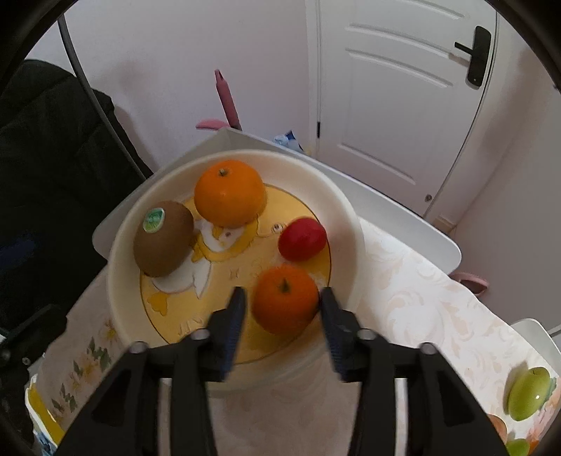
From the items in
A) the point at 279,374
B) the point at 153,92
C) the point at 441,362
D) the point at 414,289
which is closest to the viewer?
the point at 441,362

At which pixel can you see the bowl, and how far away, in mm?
(115,266), 136 mm

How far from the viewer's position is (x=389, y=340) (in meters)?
0.125

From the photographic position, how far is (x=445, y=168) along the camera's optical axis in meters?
0.745

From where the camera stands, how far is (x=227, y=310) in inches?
3.77

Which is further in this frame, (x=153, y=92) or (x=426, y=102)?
(x=426, y=102)

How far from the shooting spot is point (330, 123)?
1043 mm

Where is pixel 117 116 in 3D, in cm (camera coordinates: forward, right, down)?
(38.0, -43.8, -32.7)

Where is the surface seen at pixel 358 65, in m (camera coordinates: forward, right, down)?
(0.670, 0.342, -0.767)

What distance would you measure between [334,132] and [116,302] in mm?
1216

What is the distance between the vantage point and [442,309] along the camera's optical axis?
0.422 feet

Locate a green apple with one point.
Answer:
[528,393]

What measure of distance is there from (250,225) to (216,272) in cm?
4.9

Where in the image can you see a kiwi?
(162, 243)

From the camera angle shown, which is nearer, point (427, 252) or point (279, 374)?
point (279, 374)

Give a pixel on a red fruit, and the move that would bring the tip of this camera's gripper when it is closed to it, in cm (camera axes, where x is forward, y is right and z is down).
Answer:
(302, 238), offset (1.4, 1.3, -3.7)

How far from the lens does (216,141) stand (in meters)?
0.215

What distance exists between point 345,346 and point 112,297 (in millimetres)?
158

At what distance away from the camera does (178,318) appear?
0.457 feet

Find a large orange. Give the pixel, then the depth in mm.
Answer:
(228, 191), 149 mm

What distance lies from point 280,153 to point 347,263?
0.114 m

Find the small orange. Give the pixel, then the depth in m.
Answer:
(284, 297), 0.108 m

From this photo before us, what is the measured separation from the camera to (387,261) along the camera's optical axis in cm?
15.6
